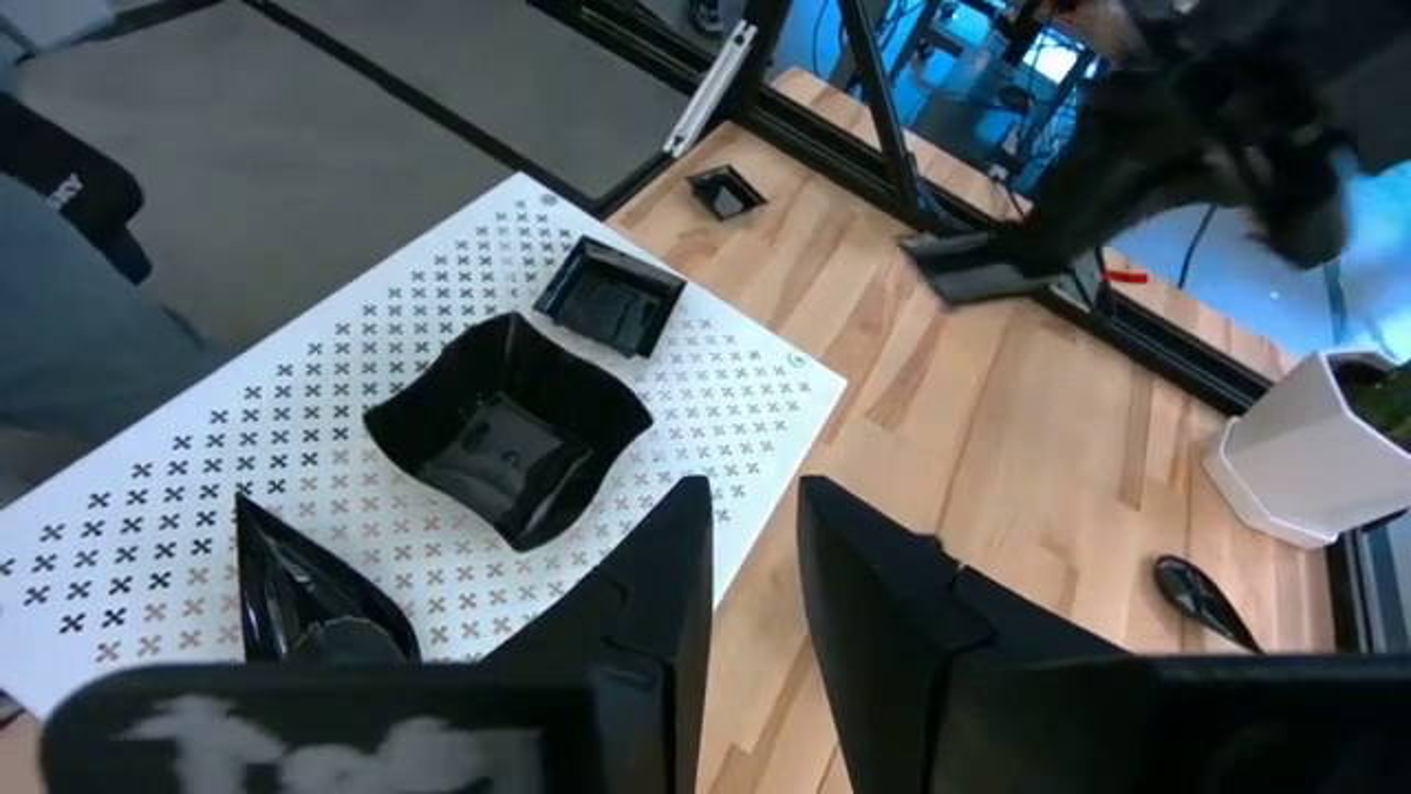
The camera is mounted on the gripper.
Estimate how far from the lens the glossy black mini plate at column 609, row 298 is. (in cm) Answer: Roughly 37.5 cm from the viewpoint.
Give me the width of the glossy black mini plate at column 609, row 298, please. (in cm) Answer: The glossy black mini plate at column 609, row 298: about 6.1 cm.
